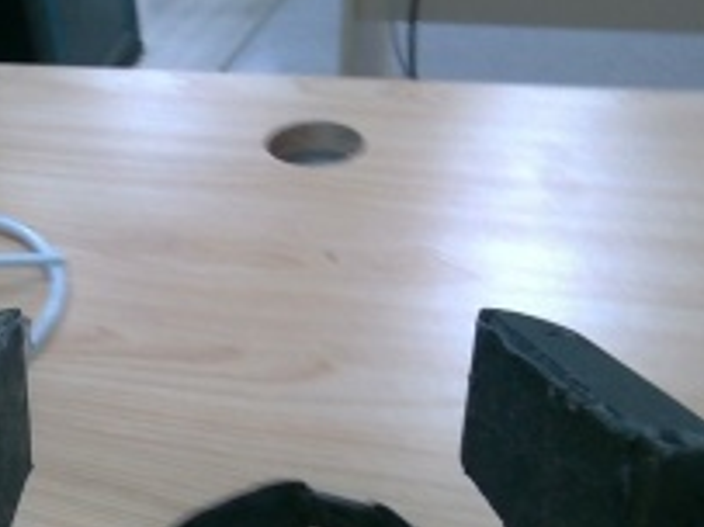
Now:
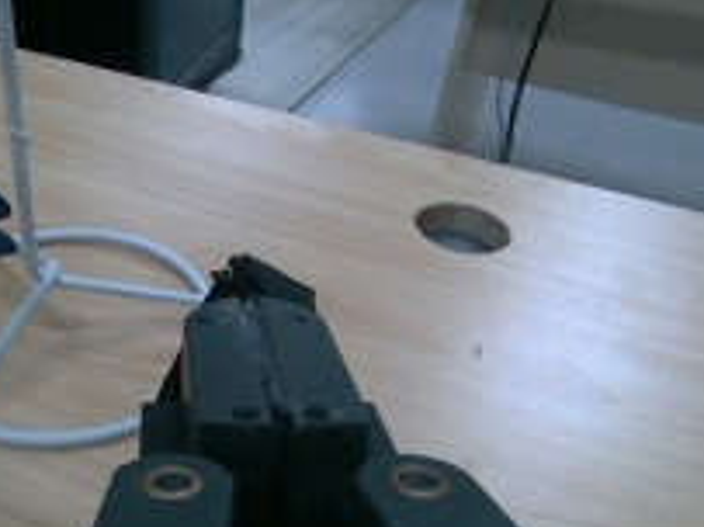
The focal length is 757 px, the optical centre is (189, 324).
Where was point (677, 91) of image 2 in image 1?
[565, 1]
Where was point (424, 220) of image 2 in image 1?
[279, 144]
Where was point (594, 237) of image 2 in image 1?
[449, 128]
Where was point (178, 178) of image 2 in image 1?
[22, 150]
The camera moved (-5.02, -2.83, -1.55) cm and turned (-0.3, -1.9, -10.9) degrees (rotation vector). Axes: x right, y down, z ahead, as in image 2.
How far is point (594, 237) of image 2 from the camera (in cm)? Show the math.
In image 1: (449, 128)
Lens distortion: small
With the camera's turn undone = (449, 128) rotated by (0.3, 1.9, 10.9) degrees = (511, 177)
Parallax in x = 511 - 594 = -83 px
Pixels from centre = 511 - 189 = 322 px
Depth = (focal length × move right - pixels from centre × move ahead) / parallax = (757 × (-5.02) - 322 × (-1.55)) / (-83) = (-3800.14 - (-499.1)) / (-83) = -3301.04 / (-83) = 39.8 cm
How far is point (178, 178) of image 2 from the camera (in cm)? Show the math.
In image 1: (22, 150)
Lens distortion: small
With the camera's turn undone = (22, 150) rotated by (0.3, 1.9, 10.9) degrees = (84, 121)
Parallax in x = 84 - 178 = -94 px
Pixels from centre = 84 - 189 = -105 px
Depth = (focal length × move right - pixels from centre × move ahead) / parallax = (757 × (-5.02) - (-105) × (-1.55)) / (-94) = (-3800.14 - 162.75) / (-94) = -3962.89 / (-94) = 42.2 cm
